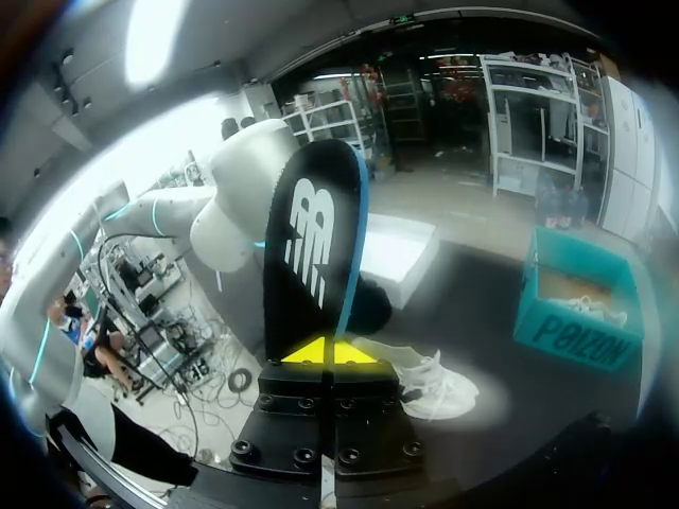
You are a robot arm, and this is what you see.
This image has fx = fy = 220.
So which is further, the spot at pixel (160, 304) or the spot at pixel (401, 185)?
the spot at pixel (401, 185)

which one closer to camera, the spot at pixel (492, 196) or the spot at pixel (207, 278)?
the spot at pixel (207, 278)

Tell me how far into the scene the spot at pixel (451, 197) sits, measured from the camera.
about 2.47 m

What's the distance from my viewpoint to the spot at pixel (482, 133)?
about 2.77 m

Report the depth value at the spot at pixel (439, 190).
about 2.70 m

